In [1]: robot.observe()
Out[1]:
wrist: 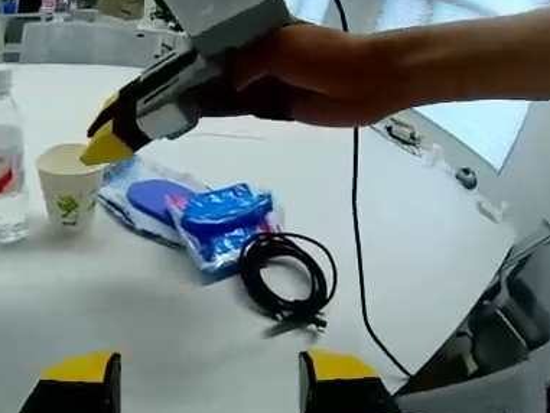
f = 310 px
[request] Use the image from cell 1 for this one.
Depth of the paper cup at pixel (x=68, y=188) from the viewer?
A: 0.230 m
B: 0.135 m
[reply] A: 0.230 m
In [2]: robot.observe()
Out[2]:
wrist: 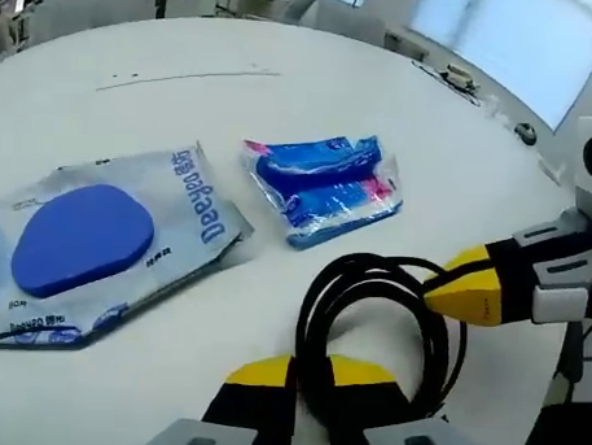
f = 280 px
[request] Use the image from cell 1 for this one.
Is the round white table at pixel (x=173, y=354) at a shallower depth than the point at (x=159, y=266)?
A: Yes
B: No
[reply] A: Yes
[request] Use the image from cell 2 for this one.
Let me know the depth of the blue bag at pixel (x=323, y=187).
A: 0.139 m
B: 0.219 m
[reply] B: 0.219 m
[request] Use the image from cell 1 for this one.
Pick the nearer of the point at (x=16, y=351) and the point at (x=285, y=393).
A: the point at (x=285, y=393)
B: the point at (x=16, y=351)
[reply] B: the point at (x=16, y=351)
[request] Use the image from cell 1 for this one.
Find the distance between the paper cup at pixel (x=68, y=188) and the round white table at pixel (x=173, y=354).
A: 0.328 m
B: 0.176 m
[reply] B: 0.176 m
